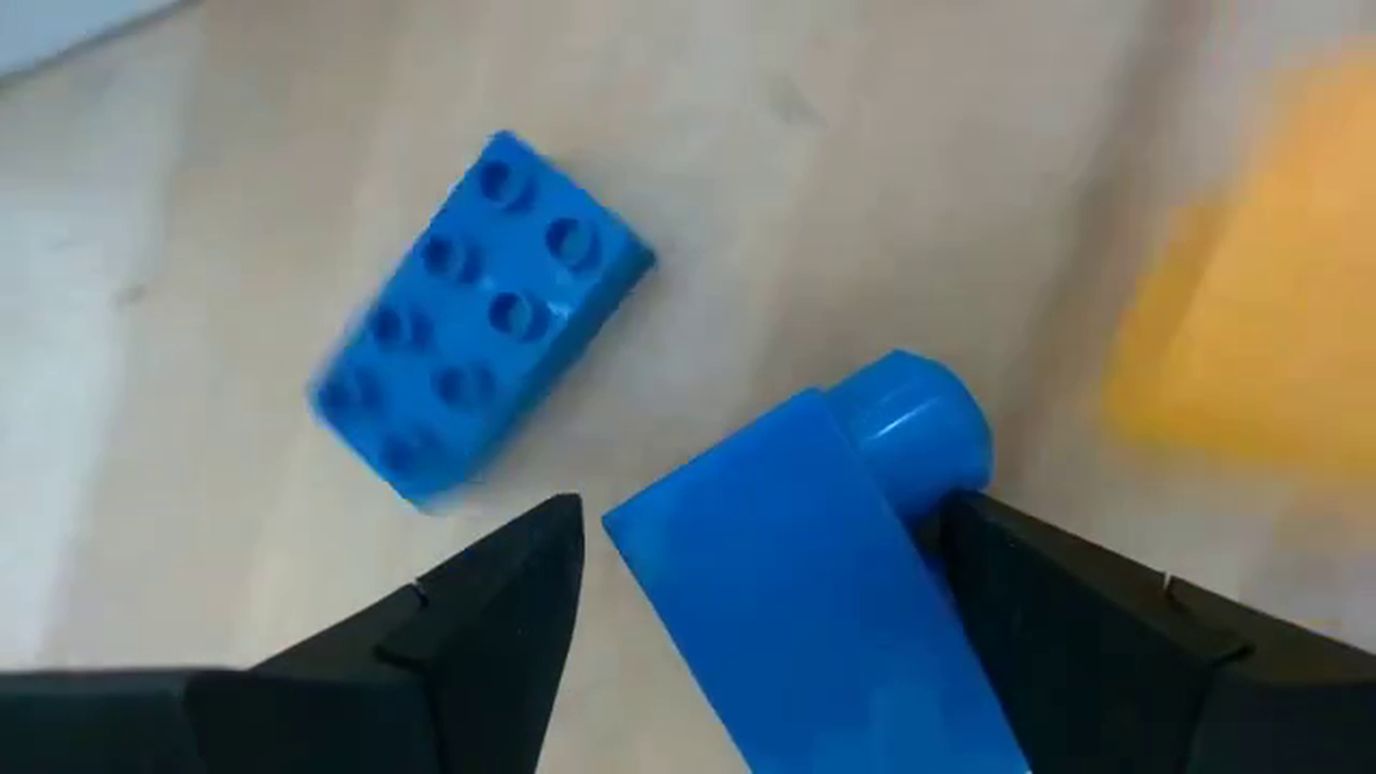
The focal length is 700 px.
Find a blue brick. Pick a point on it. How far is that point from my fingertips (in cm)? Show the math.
Where the fingertips would meet: pixel (758, 515), depth ≈ 11.0 cm
Blue brick: pixel (523, 265), depth ≈ 12.0 cm
Forward = object depth - fingertip depth = 12.0 - 11.0 = 1.0 cm
Right of the fingertips ≈ -3.9 cm
Down from the fingertips ≈ -4.1 cm
Straight-line distance = √(forward² + right² + down²) = √(1.0² + (-3.9)² + (-4.1)²) = 5.7 cm
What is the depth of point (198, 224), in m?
0.14
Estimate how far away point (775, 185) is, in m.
0.12
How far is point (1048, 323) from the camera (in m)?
0.12
